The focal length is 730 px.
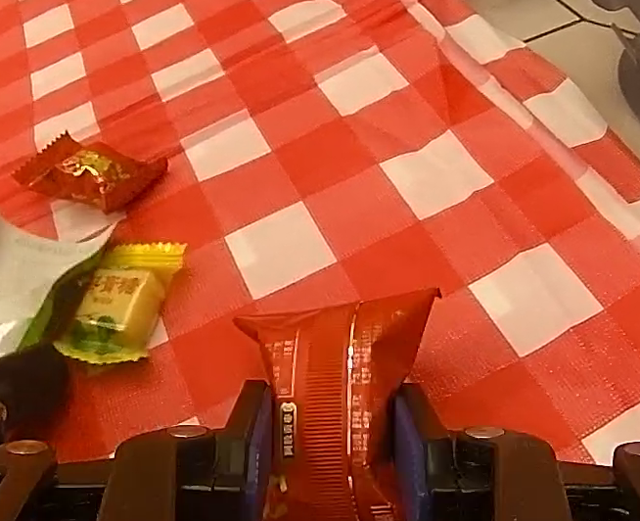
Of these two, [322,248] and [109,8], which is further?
[109,8]

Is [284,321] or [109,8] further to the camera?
[109,8]

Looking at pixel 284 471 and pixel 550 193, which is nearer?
pixel 284 471

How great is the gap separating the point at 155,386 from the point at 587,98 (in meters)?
0.175

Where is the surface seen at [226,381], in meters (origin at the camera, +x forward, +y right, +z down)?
(0.201, -0.026, 0.034)

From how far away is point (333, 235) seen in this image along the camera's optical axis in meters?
0.225

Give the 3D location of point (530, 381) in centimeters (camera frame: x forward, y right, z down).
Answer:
(18.0, 5.4, 3.1)

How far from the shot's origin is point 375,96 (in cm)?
25.8

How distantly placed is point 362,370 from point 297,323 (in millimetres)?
20

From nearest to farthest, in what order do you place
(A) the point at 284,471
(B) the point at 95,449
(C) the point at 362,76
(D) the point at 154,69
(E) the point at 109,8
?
(A) the point at 284,471, (B) the point at 95,449, (C) the point at 362,76, (D) the point at 154,69, (E) the point at 109,8

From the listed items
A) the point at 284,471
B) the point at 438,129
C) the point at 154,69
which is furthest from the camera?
the point at 154,69

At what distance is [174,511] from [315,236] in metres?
0.154

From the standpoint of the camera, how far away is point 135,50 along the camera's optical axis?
0.321 metres

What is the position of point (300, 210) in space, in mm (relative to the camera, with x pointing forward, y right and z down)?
(234, -6, -16)

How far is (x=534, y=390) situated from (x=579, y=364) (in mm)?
14

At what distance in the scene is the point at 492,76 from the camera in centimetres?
25.0

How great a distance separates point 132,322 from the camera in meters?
0.207

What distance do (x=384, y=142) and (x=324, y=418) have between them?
13.6 cm

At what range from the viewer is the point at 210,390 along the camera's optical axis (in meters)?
0.200

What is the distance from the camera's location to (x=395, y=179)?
0.233 meters

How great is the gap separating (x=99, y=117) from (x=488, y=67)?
0.157m

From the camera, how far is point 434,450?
0.333 ft

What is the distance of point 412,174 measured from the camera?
0.233 meters
